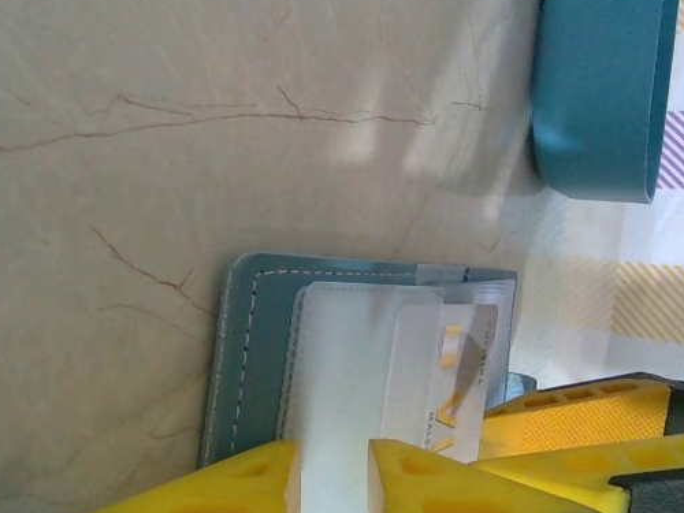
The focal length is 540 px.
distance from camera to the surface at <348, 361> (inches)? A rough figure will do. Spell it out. Four inches
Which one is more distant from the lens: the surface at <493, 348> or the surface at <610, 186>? The surface at <610, 186>
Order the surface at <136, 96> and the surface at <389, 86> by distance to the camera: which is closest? The surface at <136, 96>
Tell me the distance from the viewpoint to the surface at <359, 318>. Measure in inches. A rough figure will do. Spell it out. Four inches
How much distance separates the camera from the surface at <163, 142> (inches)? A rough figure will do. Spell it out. Three inches
